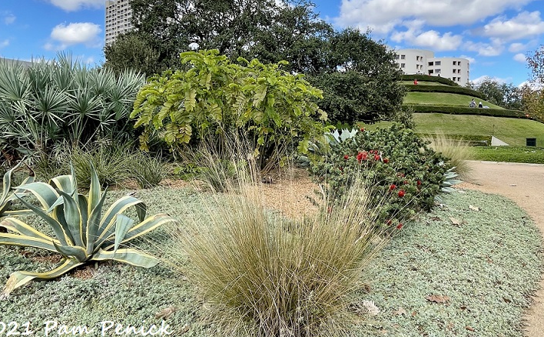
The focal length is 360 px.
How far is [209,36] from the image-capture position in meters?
18.3

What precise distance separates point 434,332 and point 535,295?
137 centimetres

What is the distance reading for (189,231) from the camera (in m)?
2.38

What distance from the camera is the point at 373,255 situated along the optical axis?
237 cm

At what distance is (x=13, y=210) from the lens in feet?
11.5

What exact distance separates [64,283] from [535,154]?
18.3 m

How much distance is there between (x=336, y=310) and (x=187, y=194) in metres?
2.88

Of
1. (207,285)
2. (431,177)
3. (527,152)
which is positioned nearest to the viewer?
(207,285)

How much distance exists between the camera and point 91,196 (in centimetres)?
288

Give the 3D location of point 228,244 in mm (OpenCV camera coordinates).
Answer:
(-252, 437, 2102)

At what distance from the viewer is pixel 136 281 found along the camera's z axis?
2386 millimetres

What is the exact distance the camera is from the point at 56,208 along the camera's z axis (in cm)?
251

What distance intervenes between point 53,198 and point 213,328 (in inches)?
63.8

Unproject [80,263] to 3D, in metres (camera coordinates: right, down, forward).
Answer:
(-1.32, 0.65, 2.50)

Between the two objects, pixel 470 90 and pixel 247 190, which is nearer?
pixel 247 190

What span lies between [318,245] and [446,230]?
8.49ft

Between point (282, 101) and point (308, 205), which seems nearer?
point (308, 205)

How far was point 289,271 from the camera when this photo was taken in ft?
6.50

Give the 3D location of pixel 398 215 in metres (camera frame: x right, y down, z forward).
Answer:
(1.35, 0.50, 3.87)

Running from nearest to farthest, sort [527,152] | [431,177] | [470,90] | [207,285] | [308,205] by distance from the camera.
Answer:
[207,285], [308,205], [431,177], [527,152], [470,90]

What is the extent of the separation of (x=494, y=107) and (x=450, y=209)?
4199 centimetres

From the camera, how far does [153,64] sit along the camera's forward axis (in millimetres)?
14611

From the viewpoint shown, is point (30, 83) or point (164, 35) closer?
point (30, 83)
